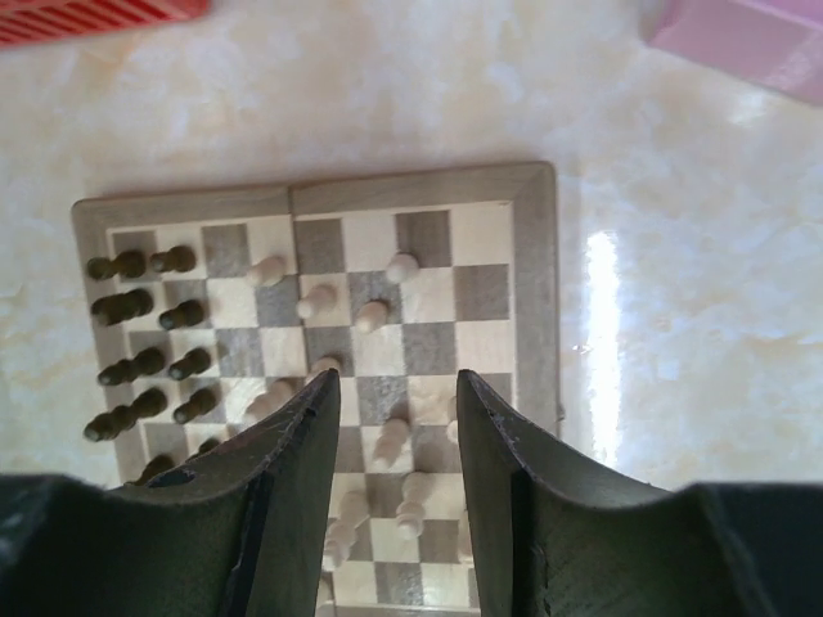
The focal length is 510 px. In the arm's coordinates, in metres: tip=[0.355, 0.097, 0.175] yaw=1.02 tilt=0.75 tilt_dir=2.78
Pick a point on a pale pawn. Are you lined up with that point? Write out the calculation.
Pale pawn: pixel (404, 266)
Going straight down, the gripper lands at: (442, 316)
Gap right in the picture: about -0.020 m
Gap up in the picture: about 0.029 m
Picture right, in the arm's axes = (cos(yaw), sin(yaw)) = (cos(1.02), sin(1.02)) = (0.523, 0.852)
Picture up, in the arm's axes = (-sin(yaw), cos(yaw)) = (-0.852, 0.523)
Move = gap right * picture right + gap up * picture up = -0.020 * (0.523, 0.852) + 0.029 * (-0.852, 0.523) = (-0.035, -0.002) m
New position = tip + move = (0.355, 0.097) + (-0.035, -0.002) = (0.320, 0.095) m
Distance to move = sqrt((-0.035)^2 + (-0.002)^2) = 0.035 m
Lined up (within 0.02 m)? 0.035 >= 0.02, so no
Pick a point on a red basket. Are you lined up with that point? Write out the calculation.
Red basket: pixel (27, 19)
Going straight down, the gripper lands at: (442, 316)
Gap right in the picture: about -0.223 m
Gap up in the picture: about 0.157 m
Picture right, in the arm's axes = (cos(yaw), sin(yaw)) = (cos(1.02), sin(1.02)) = (0.523, 0.852)
Picture up, in the arm's axes = (-sin(yaw), cos(yaw)) = (-0.852, 0.523)
Move = gap right * picture right + gap up * picture up = -0.223 * (0.523, 0.852) + 0.157 * (-0.852, 0.523) = (-0.250, -0.108) m
New position = tip + move = (0.355, 0.097) + (-0.250, -0.108) = (0.105, -0.011) m
Distance to move = sqrt((-0.250)^2 + (-0.108)^2) = 0.272 m
Lined up (within 0.02 m)? 0.272 >= 0.02, so no
